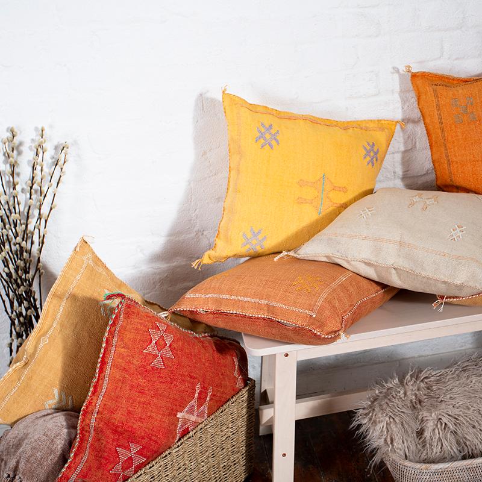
What's the biggest dimension of the mustard yellow cushion at (x=291, y=175) (meters)? Return JSON.
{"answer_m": 0.63}

will need to grip the mustard yellow cushion at (x=291, y=175), how wide is it
(Unit: meters) Return JSON.
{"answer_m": 0.43}

Tell me how far into the scene the mustard yellow cushion at (x=291, y=175) sits, measured from the camera. (Unit: meters) Return JSON.
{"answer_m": 2.14}

